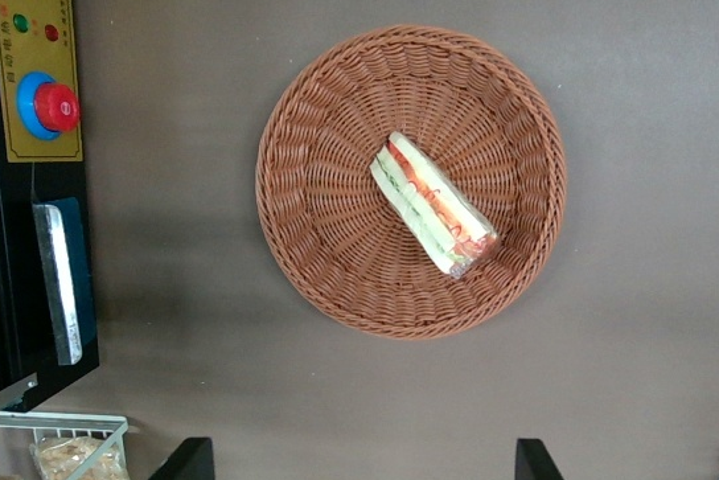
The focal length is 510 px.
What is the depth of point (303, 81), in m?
0.467
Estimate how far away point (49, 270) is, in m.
0.462
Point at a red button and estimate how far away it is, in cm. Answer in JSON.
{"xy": [41, 89], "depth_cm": 45.1}
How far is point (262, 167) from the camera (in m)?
0.487
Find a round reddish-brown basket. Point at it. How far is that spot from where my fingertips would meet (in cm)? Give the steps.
Where the fingertips would meet: pixel (368, 446), depth ≈ 16.3 cm
Round reddish-brown basket: pixel (311, 250), depth ≈ 53.4 cm
Ahead = object depth - fingertip depth = 53.4 - 16.3 = 37.1 cm
Right of the fingertips ≈ -8.7 cm
Down from the fingertips ≈ -8.5 cm
Straight-line distance = √(ahead² + right² + down²) = √(37.1² + (-8.7)² + (-8.5)²) = 39.0 cm
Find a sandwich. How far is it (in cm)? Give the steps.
Pixel: (432, 206)
Edges: (405, 224), (451, 184)
Apparent span = √((451 - 405)² + (224 - 184)²) = 61 px
Actual span ≈ 5.3 cm
Depth = focal length × actual span / apparent span = 510 × 5.3 / 61 = 44.3 cm
